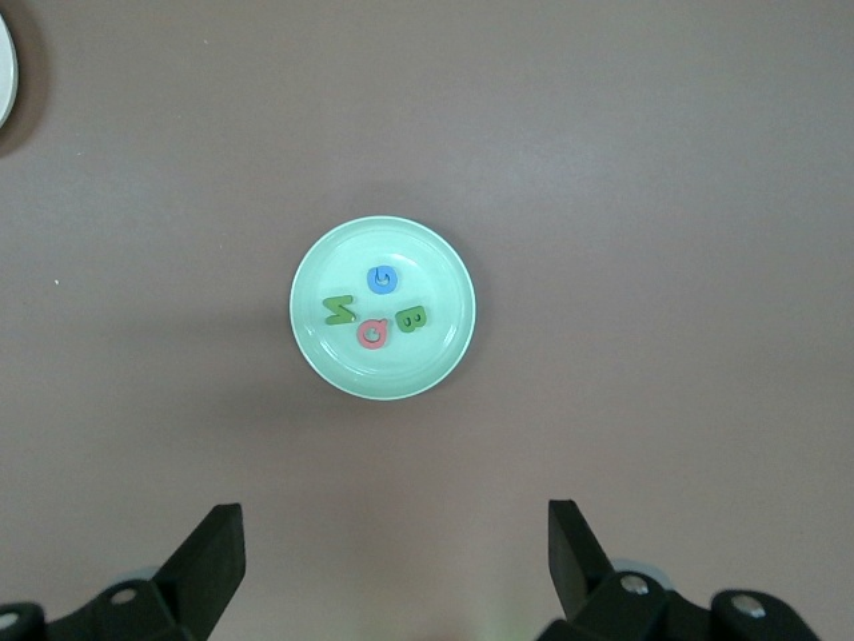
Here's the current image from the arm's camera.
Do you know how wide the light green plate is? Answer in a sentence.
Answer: Edge to edge, the light green plate spans 199 millimetres.
